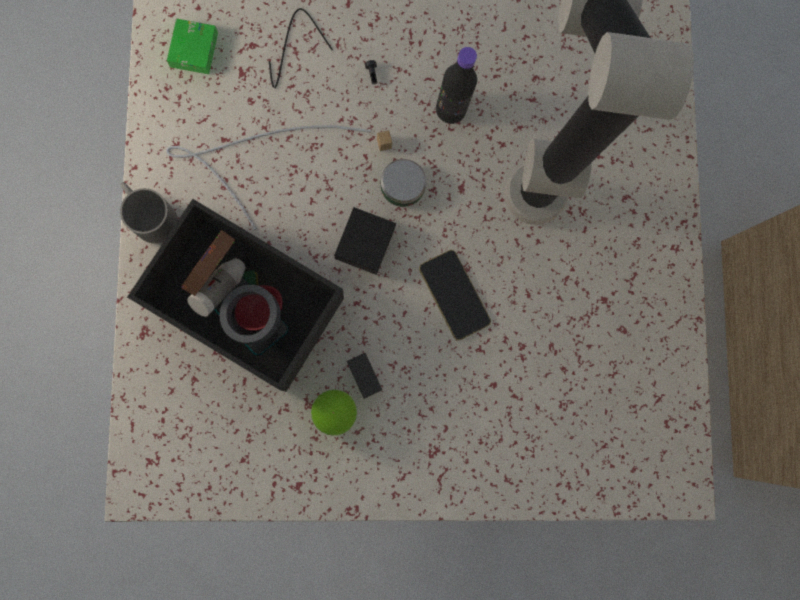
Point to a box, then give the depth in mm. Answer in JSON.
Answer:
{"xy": [365, 240], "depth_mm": 1429}

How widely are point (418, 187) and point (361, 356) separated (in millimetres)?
329

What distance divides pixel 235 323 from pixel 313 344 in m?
0.14

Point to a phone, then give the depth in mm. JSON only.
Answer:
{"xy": [454, 295], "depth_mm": 1458}

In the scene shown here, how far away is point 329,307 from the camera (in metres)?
1.33

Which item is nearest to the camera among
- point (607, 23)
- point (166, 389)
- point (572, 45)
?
point (607, 23)

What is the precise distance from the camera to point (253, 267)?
145.0cm

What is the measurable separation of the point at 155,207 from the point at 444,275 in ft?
1.80

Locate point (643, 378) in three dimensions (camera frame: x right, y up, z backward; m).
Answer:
(0.453, -0.146, -1.463)

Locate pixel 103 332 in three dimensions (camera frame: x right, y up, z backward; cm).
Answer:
(-78.9, -8.6, -209.3)

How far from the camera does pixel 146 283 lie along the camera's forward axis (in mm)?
1339

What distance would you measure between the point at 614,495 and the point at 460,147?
70.7 centimetres

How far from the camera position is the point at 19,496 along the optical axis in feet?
6.64

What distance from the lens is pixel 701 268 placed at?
1499 millimetres

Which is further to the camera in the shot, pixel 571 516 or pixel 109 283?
pixel 109 283

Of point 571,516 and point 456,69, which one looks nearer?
point 456,69

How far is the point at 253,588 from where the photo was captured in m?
2.02

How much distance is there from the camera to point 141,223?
144.9 cm

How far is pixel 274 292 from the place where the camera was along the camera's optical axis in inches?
54.24
